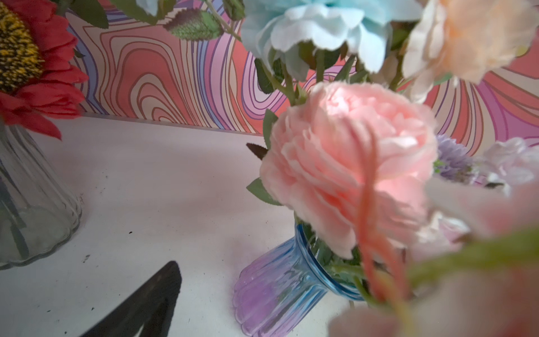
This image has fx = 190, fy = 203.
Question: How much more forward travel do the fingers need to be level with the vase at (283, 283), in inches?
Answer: 2.9 inches.

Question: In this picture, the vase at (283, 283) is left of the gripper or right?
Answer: I'm going with right.

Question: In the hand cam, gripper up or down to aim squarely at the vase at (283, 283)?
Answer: Needs to go down.

